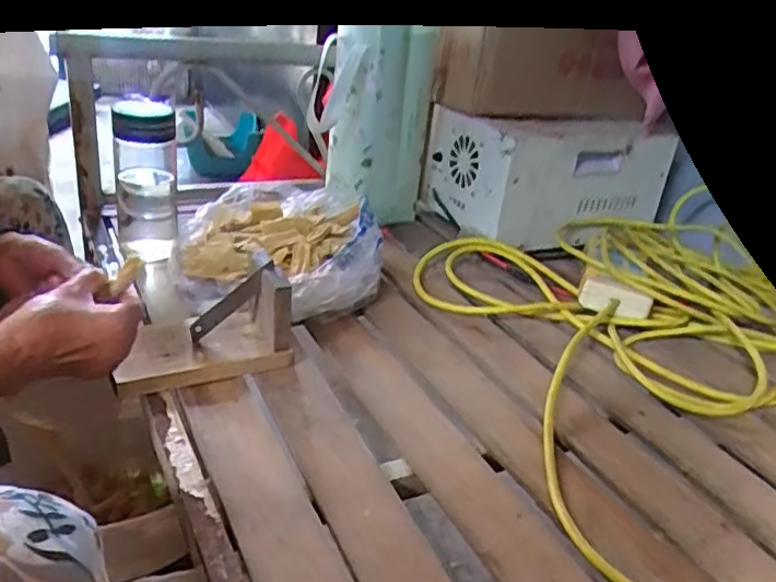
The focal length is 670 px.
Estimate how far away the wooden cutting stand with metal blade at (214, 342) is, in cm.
61.0
